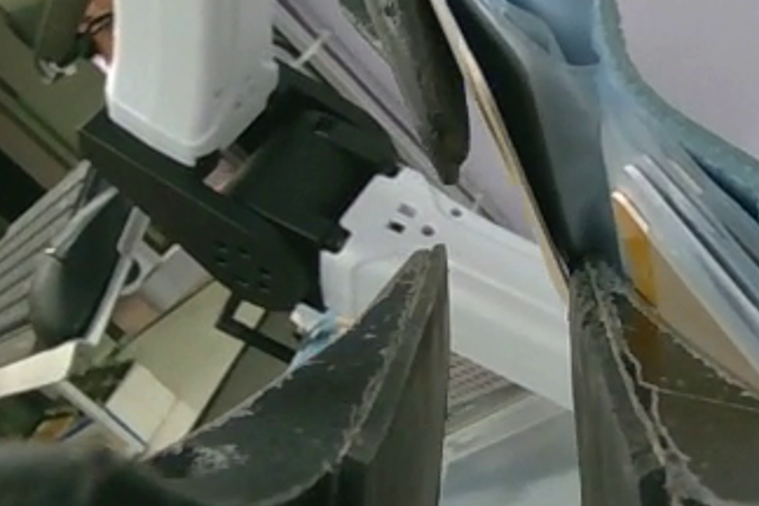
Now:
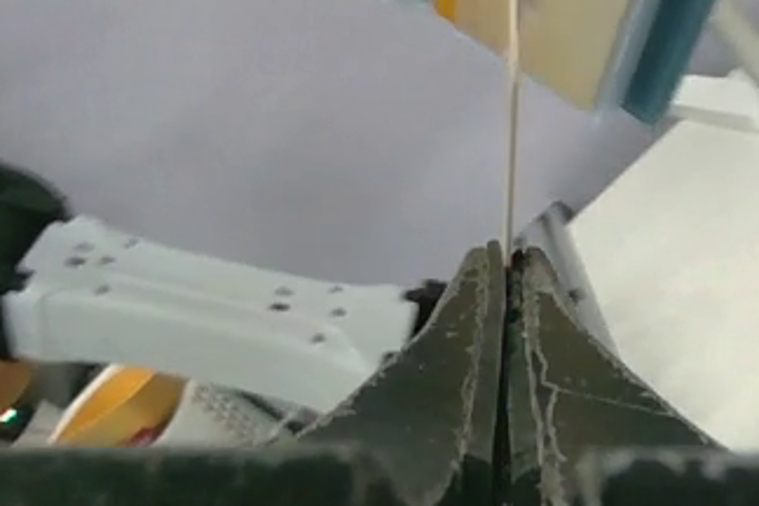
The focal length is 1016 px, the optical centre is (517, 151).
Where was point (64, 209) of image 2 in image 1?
[393, 160]
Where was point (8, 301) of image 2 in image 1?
[325, 258]
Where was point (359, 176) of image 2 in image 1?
[709, 113]
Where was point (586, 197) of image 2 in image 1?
out of view
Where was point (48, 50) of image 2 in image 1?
out of view
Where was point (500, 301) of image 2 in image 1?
on the gripper
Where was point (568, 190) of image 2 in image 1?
out of view
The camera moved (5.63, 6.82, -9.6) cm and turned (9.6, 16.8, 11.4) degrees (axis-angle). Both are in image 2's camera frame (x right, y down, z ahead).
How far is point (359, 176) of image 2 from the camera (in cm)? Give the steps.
In image 1: (709, 113)
Lens distortion: small
Corrected for the turn = (709, 113) rotated by (-9.6, -16.8, -11.4) degrees = (416, 276)
Disparity in y = 276 - 176 = 100 px
Pixels from centre = 276 - 151 = 125 px
Depth = (focal length * move down - pixels from centre * move ahead) / disparity = (1016 * 6.82 - 125 * (-9.6)) / 100 = (6929.12 - (-1200)) / 100 = 8129.12 / 100 = 81.3 cm
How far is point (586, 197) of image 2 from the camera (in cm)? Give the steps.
In image 1: out of view, so can't triangulate
Estimated depth ~ 85.2 cm
